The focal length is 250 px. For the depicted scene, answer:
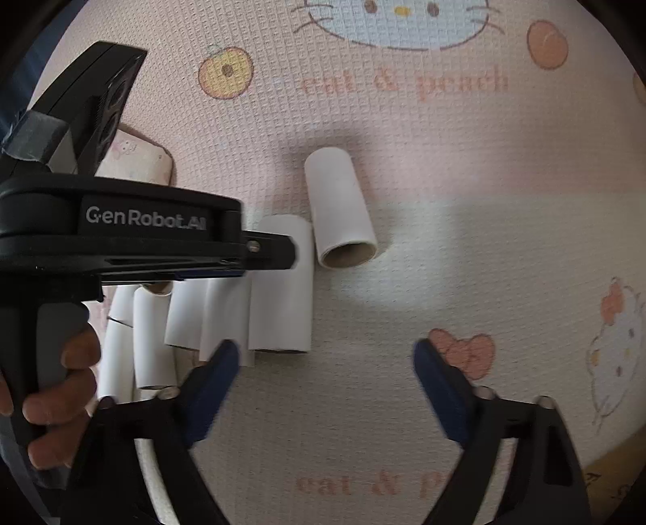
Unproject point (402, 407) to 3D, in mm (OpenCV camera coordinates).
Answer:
(61, 104, 161)

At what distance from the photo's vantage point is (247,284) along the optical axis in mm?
177

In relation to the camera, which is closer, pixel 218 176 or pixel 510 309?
pixel 510 309

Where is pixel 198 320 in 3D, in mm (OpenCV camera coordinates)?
(-97, 40, 177)

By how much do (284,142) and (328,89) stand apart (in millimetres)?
73

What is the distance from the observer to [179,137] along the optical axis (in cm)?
22.9

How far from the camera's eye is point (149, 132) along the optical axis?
8.60 inches

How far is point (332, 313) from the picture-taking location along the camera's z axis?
0.677 feet

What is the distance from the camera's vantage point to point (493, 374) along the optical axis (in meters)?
0.148

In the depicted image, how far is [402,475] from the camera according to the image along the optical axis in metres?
0.136

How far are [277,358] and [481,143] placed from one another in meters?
0.307

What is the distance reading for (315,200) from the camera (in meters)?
0.199

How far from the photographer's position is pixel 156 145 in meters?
0.237

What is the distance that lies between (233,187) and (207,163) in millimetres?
46

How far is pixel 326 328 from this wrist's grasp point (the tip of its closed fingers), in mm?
75

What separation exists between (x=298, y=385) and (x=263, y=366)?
0.119ft

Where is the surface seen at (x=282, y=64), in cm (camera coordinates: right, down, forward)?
(-3.8, -19.5, 17.7)

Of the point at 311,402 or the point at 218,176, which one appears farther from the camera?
the point at 218,176

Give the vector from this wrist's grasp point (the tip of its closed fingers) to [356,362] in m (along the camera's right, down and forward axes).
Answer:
(0.026, 0.036, 0.056)

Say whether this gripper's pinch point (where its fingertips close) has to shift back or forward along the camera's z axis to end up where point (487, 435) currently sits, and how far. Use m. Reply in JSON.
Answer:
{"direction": "back", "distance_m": 0.078}

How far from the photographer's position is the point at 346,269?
8.49 inches

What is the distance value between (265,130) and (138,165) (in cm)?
17.5

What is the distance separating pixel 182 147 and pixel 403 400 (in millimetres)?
344

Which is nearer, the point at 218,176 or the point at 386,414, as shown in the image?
the point at 386,414

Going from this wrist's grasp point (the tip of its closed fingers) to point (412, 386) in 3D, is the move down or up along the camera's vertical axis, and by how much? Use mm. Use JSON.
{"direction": "down", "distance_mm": 52}
